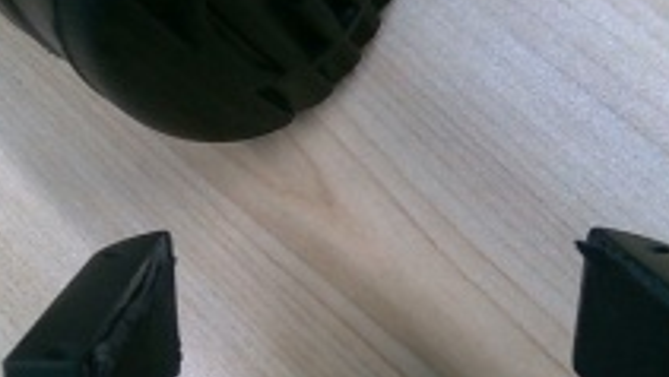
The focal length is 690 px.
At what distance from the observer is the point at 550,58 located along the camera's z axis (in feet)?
0.495

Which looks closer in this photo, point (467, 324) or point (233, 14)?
point (233, 14)

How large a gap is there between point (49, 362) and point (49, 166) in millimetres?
100

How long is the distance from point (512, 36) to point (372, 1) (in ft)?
0.105

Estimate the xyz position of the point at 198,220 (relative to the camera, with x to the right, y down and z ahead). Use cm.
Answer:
(-3.0, 0.7, 14.9)

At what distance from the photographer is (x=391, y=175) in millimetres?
148

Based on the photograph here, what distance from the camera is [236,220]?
0.148m

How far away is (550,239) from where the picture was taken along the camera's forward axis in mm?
144

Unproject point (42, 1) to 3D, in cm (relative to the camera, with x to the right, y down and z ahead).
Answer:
(-3.8, -2.4, 9.0)

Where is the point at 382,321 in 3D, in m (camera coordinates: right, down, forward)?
(0.010, 0.028, 0.143)

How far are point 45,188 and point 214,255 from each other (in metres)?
0.041

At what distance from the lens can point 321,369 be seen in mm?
142

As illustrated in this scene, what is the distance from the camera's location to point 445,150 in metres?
0.149

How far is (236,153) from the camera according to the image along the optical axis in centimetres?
15.1

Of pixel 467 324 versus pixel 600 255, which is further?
pixel 467 324

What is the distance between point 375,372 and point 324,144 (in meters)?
0.050

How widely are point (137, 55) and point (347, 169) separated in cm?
6.3

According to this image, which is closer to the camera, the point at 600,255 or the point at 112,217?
the point at 600,255

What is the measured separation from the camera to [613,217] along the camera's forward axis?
14.5 cm

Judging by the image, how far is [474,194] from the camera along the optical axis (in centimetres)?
14.7

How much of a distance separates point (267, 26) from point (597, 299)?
6.5 centimetres
